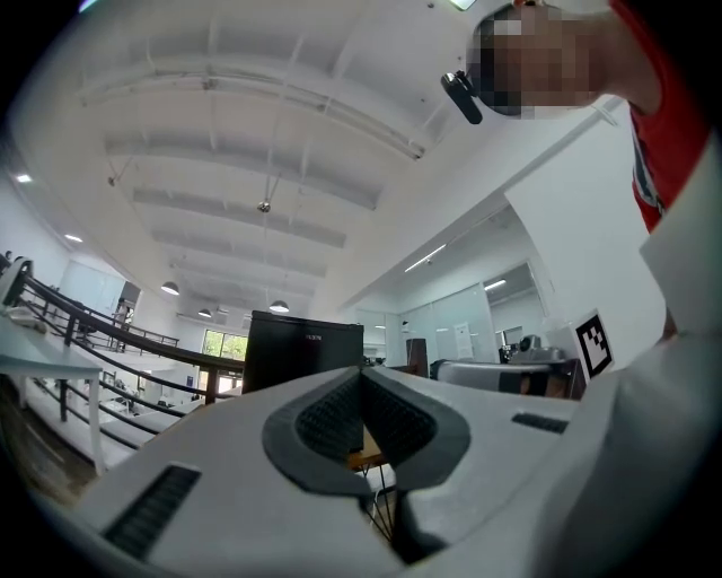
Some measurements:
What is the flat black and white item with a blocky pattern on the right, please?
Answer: A printed square visual marker
Find the distance between the black fridge at <302, 352> and the camera. (Unit: cm) Answer in a sentence.
Answer: In this image, the depth of the black fridge at <302, 352> is roughly 53 centimetres.
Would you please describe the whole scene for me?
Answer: This is a wide fisheye view of a bright indoor space with a white beamed ceiling and hanging lamps. A dark railing runs along the left, a black box-like appliance stands near the middle, and a person in red leans in at the upper right. The gripper's pale jaws with dark textured pads fill the foreground.
Please compare the surface at <419, 341> and the surface at <413, 172> and say which is nearer to the camera. Answer in a sentence.
Answer: Of the surface at <419, 341> and the surface at <413, 172>, the camera is closer to the surface at <419, 341>.
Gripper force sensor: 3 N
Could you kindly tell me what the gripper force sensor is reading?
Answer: The gripper force sensor is reading 3 N.
Under 200 centimetres from the camera, the surface at <368, 236>? (Y/N)
Answer: N
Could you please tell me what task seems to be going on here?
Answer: Someone seems to be holding or adjusting the gripper, though the exact task isn't clear.
